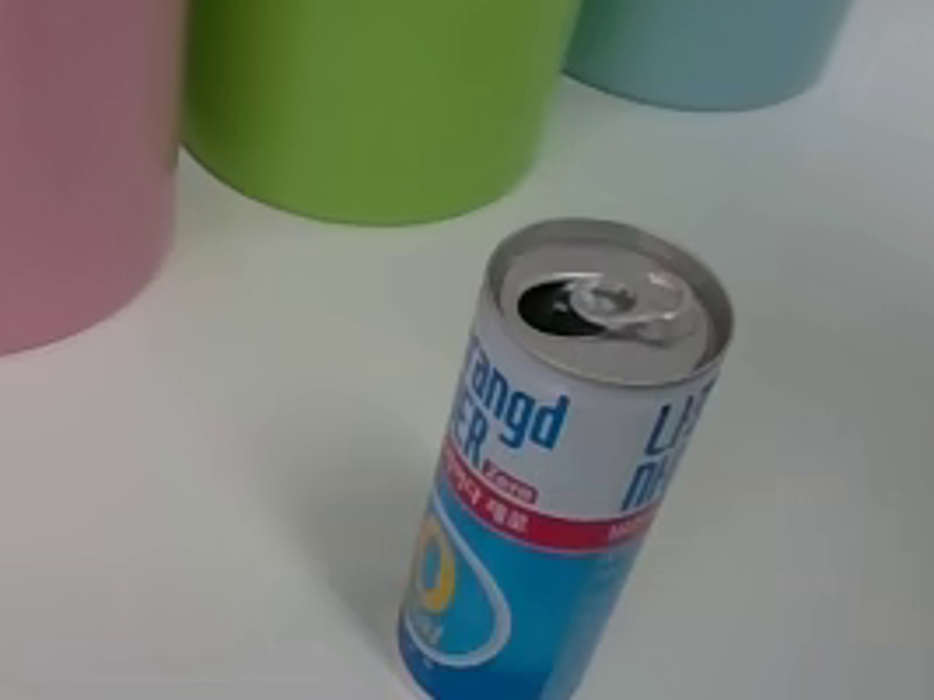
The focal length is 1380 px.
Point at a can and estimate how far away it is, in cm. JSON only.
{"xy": [585, 376], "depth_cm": 27.4}
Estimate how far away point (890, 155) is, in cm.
55.8
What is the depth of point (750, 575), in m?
0.398
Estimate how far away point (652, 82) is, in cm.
56.6
